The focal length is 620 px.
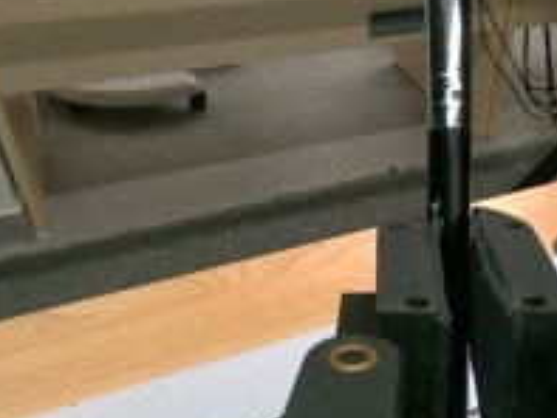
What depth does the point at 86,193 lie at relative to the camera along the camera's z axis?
154.9cm

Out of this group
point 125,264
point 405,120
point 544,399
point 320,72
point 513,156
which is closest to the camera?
point 544,399

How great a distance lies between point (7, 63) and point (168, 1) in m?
0.32

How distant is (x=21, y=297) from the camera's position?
1.29 metres

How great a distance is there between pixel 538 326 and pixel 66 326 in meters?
0.36

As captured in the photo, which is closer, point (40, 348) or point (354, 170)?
point (40, 348)

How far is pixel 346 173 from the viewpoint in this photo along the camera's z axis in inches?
61.70

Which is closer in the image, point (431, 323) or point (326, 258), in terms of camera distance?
point (431, 323)

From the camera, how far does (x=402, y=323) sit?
0.247ft

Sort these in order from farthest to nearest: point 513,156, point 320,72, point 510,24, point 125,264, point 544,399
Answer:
point 320,72 > point 513,156 > point 510,24 > point 125,264 > point 544,399

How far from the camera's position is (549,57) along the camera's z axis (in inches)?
66.41

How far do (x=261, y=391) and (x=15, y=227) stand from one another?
1.22 metres

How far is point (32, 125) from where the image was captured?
1.64m

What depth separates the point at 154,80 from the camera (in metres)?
1.75

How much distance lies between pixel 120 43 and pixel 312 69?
2.958 ft

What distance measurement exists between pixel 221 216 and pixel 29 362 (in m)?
1.08

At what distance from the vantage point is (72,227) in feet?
4.77

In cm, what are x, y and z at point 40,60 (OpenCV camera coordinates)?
(-43.8, -27.9, 125.9)

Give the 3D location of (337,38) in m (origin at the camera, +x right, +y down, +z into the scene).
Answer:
(0.138, -0.388, 1.399)

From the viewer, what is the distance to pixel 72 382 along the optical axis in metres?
0.36

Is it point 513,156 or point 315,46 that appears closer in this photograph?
point 315,46

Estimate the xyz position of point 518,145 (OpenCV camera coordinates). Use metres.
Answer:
(0.690, -0.185, 1.684)

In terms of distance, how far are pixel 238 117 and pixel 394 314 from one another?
5.807ft
